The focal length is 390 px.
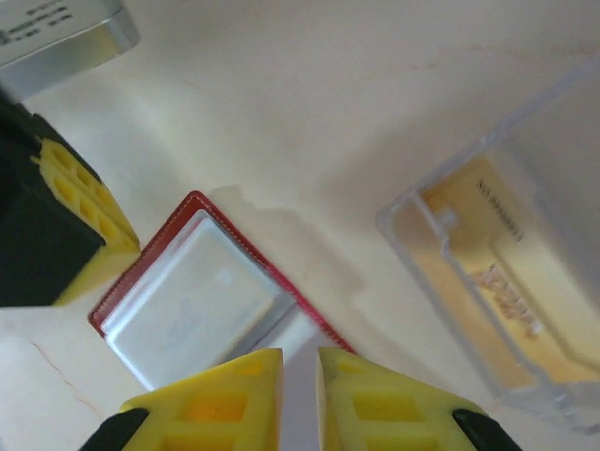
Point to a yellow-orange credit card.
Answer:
(503, 278)

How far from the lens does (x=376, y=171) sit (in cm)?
19.1

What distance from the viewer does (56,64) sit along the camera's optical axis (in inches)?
4.33

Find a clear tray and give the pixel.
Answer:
[405,229]

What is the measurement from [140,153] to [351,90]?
126mm

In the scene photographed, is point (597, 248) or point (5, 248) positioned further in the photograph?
point (597, 248)

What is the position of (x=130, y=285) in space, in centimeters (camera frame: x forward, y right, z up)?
(21.9, -9.7, -3.4)

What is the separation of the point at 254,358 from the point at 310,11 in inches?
7.20

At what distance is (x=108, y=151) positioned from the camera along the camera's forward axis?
0.23 metres

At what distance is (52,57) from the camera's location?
0.354 ft

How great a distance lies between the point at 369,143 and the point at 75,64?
0.13m

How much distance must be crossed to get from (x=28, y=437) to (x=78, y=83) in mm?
227

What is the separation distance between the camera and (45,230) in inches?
5.15

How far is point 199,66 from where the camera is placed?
0.22 m

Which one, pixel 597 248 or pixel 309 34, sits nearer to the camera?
pixel 597 248

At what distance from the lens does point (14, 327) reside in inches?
9.72

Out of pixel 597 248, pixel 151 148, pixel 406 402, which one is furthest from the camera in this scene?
pixel 151 148

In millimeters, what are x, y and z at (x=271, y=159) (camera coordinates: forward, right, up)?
(205, -15, 35)

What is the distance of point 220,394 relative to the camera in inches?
2.77
